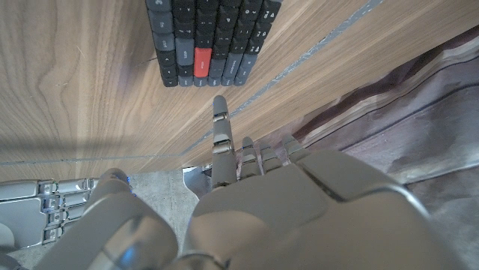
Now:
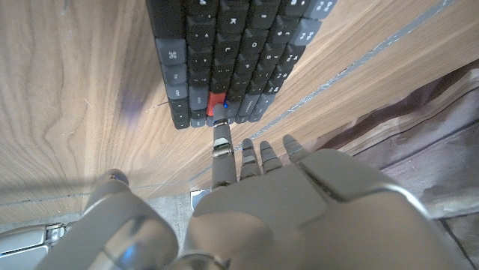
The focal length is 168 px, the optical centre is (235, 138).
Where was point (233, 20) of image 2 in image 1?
out of view
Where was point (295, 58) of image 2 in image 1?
[271, 15]
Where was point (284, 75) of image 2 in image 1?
[264, 34]
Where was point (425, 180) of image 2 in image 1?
[395, 152]
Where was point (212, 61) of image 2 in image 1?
[196, 11]
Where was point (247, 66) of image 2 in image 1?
[228, 20]
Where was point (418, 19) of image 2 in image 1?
out of view
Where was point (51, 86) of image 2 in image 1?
[45, 28]
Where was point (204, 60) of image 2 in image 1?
[188, 9]
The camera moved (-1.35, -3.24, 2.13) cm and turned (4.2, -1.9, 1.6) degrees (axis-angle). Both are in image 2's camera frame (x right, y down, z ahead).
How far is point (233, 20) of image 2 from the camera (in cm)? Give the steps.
Same point in image 1: out of view, so can't triangulate
Depth by eye ≈ 10.0 cm
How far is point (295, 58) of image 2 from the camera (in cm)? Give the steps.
Same point in image 1: (271, 15)
Lens distortion: small, but non-square pixels can throw off triangulation
Depth by eye ≈ 13.8 cm
